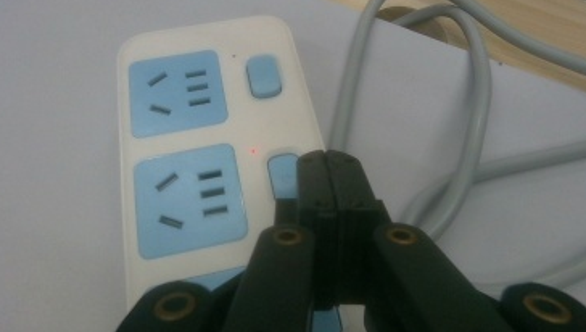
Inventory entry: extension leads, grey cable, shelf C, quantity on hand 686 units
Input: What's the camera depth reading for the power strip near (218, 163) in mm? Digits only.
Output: 120
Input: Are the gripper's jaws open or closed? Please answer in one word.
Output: Closed
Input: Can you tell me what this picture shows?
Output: A black gripper is held over a white power strip with blue socket panels and switches, with a grey cable looped beside it on a pale surface.
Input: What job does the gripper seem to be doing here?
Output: It seems to be reaching for a switch on the power strip.
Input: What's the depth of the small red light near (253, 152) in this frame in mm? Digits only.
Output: 123
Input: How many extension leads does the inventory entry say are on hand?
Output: The entry lists 686 units on hand.
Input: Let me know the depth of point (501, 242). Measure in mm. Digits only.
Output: 144
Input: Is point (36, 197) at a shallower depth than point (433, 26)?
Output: Yep.
